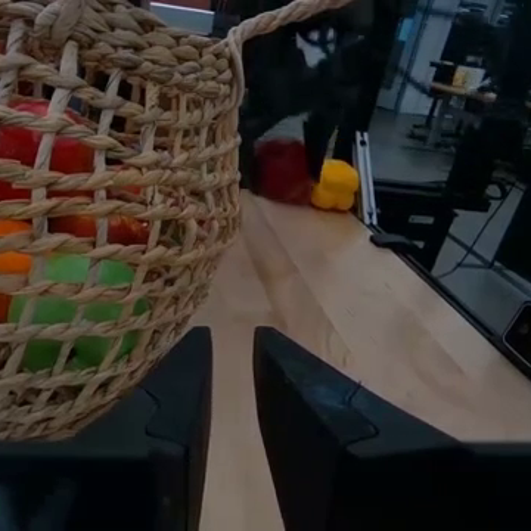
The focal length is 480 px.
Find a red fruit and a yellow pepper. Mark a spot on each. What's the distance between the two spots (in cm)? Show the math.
Red fruit: at (18, 140), depth: about 19.6 cm
Yellow pepper: at (332, 193), depth: about 69.7 cm
Gap across the image: about 27.7 cm
Depth gap = 69.7 - 19.6 = 50.1 cm
Distance = sqrt(gap across the image^2 + depth gap^2) = sqrt(27.7^2 + 50.1^2) = 57.2 cm
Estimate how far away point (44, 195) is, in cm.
19.4
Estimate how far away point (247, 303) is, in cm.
42.3
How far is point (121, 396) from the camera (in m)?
0.278
